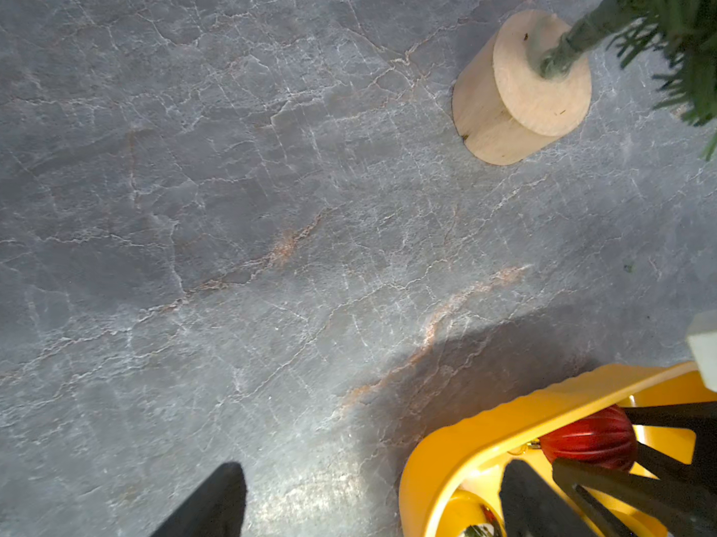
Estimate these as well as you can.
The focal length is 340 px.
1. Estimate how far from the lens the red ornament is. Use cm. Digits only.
19.2
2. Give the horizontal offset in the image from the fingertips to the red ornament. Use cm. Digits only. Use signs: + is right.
+13.0
